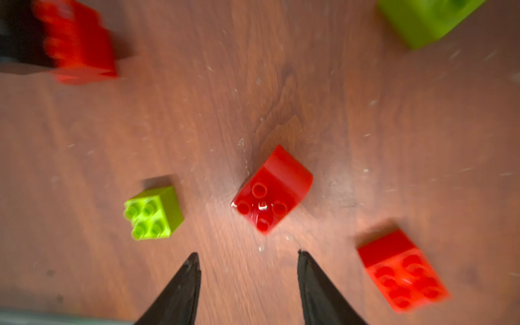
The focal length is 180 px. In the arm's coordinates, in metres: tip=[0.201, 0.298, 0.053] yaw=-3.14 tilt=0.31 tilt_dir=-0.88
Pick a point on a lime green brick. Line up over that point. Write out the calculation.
Lime green brick: pixel (153, 212)
Spot straight below the gripper: (259, 234)
Offset right in the image ≈ -0.080 m
Offset up in the image ≈ 0.004 m
Image right, in the arm's axes = (cos(yaw), sin(yaw)) = (cos(-3.14), sin(-3.14)) = (-1.000, -0.002)
Image up, in the arm's axes = (-sin(yaw), cos(yaw)) = (0.002, -1.000)
Move = offset right · image right + offset up · image up = -0.080 · (-1.000, -0.002) + 0.004 · (0.002, -1.000) = (0.080, -0.004) m
New position = tip + move = (0.201, 0.298) + (0.080, -0.004) = (0.281, 0.294) m
Length of the move = √(0.080² + (-0.004)²) = 0.080 m
Lined up to begin with (within 0.02 m)? 0.080 ≥ 0.02, so no
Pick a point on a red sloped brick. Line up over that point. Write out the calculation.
Red sloped brick: pixel (271, 191)
Spot straight below the gripper: (259, 234)
Offset right in the image ≈ 0.007 m
Offset up in the image ≈ 0.028 m
Image right, in the arm's axes = (cos(yaw), sin(yaw)) = (cos(-3.14), sin(-3.14)) = (-1.000, -0.002)
Image up, in the arm's axes = (-sin(yaw), cos(yaw)) = (0.002, -1.000)
Move = offset right · image right + offset up · image up = 0.007 · (-1.000, -0.002) + 0.028 · (0.002, -1.000) = (-0.007, -0.028) m
New position = tip + move = (0.201, 0.298) + (-0.007, -0.028) = (0.194, 0.270) m
Length of the move = √((-0.007)² + (-0.028)²) = 0.029 m
Lined up to begin with (within 0.02 m)? 0.029 ≥ 0.02, so no
